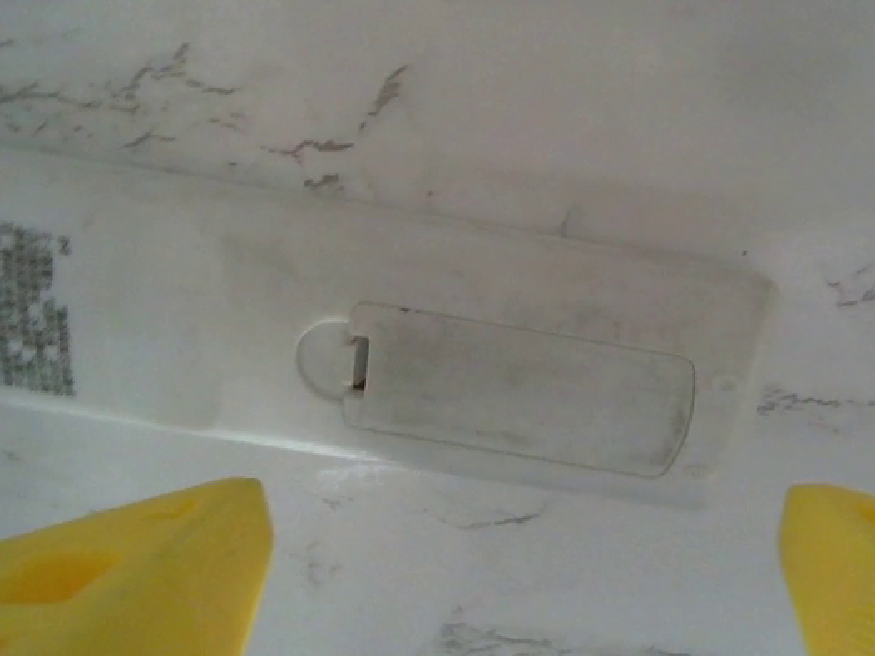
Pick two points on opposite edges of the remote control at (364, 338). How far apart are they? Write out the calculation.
Actual span ≈ 4.6 cm
Endpoints: (346, 455), (385, 209)
Span in the image = √((385 − 346)² + (455 − 209)²) = 249 px
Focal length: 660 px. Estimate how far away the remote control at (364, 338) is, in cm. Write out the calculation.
Distance from the camera = focal length × actual span ÷ span in the image = 660 × 4.6 ÷ 249 = 12.2 cm
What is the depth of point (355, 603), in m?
0.159
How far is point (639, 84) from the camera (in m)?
0.119
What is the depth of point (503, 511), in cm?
15.0
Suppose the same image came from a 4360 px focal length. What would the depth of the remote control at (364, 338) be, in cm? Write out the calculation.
Distance from the camera = focal length × actual span ÷ span in the image = 4360 × 4.6 ÷ 249 = 80.5 cm
